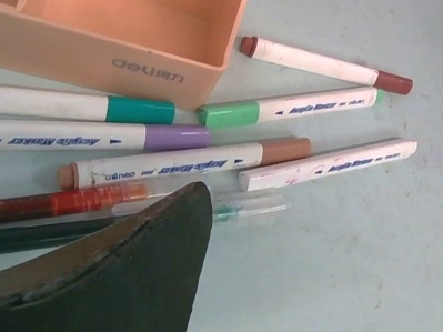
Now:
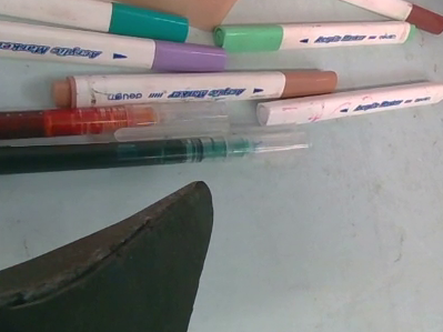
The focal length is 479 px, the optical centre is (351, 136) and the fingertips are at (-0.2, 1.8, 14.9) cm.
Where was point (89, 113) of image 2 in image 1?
[89, 193]
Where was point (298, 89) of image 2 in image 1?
[275, 156]
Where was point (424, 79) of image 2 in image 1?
[395, 137]
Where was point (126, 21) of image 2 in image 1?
[120, 111]
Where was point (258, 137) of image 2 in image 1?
[240, 202]
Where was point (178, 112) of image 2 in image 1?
[167, 186]
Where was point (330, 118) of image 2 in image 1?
[306, 180]
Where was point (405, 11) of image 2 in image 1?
[372, 77]
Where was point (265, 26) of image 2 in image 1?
[243, 103]
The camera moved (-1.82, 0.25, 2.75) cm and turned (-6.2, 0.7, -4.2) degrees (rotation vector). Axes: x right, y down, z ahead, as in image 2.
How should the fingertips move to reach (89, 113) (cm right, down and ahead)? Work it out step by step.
Match in image 1: (89, 193)
Lens distortion: small
With the camera's turn undone = (89, 193) rotated by (6.2, -0.7, 4.2) degrees = (81, 122)
Shift in y = 122 − 113 = 9 px, too small to triangulate
Depth ≈ 17.3 cm
Right of the camera = (x − centre x) × depth / focal length = (89 − 351) × 17.3 / 479 = -9.5 cm
Down from the camera = (y − centre y) × depth / focal length = (113 − 136) × 17.3 / 479 = -0.8 cm
Offset = (right, down, depth) − fingertips = (-9.5, -0.8, 17.3) − (-0.2, 1.8, 14.9) = (-9.3, -2.6, 2.4) cm
If I closed now, would that point be between the fingertips? no
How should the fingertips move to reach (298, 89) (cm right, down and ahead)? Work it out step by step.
Match in image 1: (275, 156)
Lens distortion: small
With the camera's turn undone = (275, 156) rotated by (6.2, -0.7, 4.2) degrees = (269, 98)
Shift in x = 269 − 298 = -29 px
Pixels from centre = 269 − 351 = -82 px
Depth = (focal length × move right − pixels from centre × move ahead) / shift = (479 × (-1.82) − (-82) × 2.75) / (-29) = (-871.78 − (-225.5)) / (-29) = -646.28 / (-29) = 22.3 cm
Right of the camera = (x − centre x) × depth / focal length = (298 − 351) × 22.3 / 479 = -2.5 cm
Down from the camera = (y − centre y) × depth / focal length = (89 − 136) × 22.3 / 479 = -2.2 cm
Offset = (right, down, depth) − fingertips = (-2.5, -2.2, 22.3) − (-0.2, 1.8, 14.9) = (-2.3, -4.0, 7.4) cm
If I closed now, would that point be between the fingertips? no
